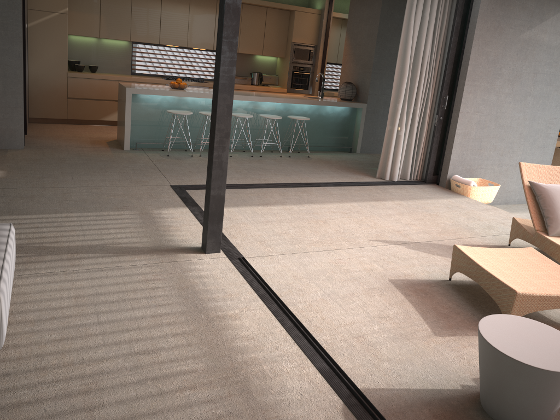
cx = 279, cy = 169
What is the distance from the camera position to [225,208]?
4.99 metres

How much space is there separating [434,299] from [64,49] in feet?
24.0

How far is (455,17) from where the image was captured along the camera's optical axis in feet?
21.3

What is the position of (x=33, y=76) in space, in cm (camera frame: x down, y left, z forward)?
(-155, 412, 807)

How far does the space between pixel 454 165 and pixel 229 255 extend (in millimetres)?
4276

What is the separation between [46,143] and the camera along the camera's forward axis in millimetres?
6918

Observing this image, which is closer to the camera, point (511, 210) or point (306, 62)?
point (511, 210)

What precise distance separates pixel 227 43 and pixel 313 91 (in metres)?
6.99

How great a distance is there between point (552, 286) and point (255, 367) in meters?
2.11

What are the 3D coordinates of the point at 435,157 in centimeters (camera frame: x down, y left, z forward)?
(-17, -224, 696)

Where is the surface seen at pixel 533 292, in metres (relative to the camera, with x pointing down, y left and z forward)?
(0.79, -1.62, 3.09)

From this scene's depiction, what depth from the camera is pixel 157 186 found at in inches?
213

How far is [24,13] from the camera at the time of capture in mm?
6897

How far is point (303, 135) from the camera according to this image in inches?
330

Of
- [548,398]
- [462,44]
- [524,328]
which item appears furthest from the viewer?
[462,44]

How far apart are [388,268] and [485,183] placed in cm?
382

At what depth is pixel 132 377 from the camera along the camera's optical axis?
7.56ft

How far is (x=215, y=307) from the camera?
3.02 metres

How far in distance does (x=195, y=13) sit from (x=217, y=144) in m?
6.31

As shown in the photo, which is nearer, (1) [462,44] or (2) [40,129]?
(1) [462,44]

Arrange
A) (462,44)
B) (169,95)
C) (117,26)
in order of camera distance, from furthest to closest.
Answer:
(117,26), (169,95), (462,44)

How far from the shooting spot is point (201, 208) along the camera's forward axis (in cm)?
482

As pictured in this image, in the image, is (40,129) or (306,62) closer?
(40,129)
